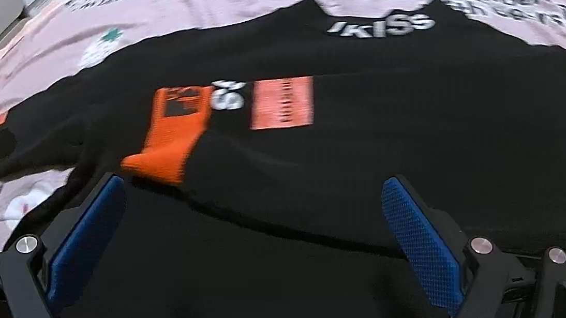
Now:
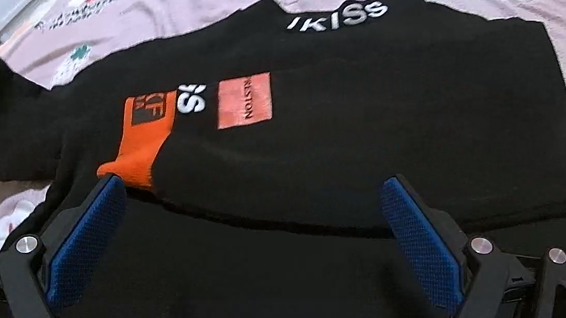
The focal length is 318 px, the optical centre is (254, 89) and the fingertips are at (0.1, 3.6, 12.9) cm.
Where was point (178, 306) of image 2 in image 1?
[185, 306]
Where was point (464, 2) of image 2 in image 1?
[506, 23]
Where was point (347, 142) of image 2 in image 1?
[384, 157]
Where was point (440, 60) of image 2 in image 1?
[481, 81]
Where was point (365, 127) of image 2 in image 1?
[402, 143]
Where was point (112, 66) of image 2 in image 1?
[144, 53]
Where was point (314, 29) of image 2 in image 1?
[357, 35]
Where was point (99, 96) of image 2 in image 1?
[129, 84]
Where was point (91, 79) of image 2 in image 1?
[121, 64]
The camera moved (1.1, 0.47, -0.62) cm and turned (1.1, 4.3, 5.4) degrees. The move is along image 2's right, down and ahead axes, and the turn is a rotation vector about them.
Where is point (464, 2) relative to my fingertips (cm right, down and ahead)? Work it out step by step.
Same point in image 1: (506, 23)
Lens distortion: too large to triangulate
Depth by eye: about 25.3 cm
Right of the camera: about 20.5 cm
Down from the camera: about -8.6 cm
Offset = (right, down, depth) - fingertips = (20.5, -8.6, 25.3) - (0.1, 3.6, 12.9) = (20.4, -12.2, 12.4) cm
Between the fingers? no
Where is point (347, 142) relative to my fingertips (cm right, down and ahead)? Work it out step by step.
Same point in image 1: (384, 157)
Lens distortion: too large to triangulate
Depth by eye: about 18.3 cm
Right of the camera: about 5.6 cm
Down from the camera: about 3.2 cm
Offset = (right, down, depth) - fingertips = (5.6, 3.2, 18.3) - (0.1, 3.6, 12.9) = (5.5, -0.4, 5.4) cm
Between the fingers? no
